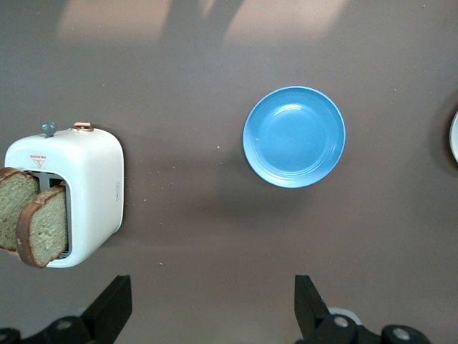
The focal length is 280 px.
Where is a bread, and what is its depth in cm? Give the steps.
Position in the image: (41, 236)
Endpoints: (39, 194), (43, 267)
Span in the image = sqrt((43 - 39)**2 + (267 - 194)**2) = 73 px
True span ~ 10.9 cm
Depth = focal length * true span / span in the image = 280 * 10.9 / 73 = 41.8 cm
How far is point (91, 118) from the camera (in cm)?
56.5
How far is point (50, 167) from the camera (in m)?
0.423
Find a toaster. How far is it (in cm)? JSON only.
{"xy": [81, 155], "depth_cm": 43.3}
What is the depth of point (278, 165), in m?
0.572
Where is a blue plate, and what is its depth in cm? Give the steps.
Position in the image: (295, 127)
Endpoints: (257, 173), (330, 100)
Span in the image = sqrt((330 - 257)**2 + (173 - 100)**2) = 103 px
True span ~ 19.9 cm
Depth = focal length * true span / span in the image = 280 * 19.9 / 103 = 54.1 cm
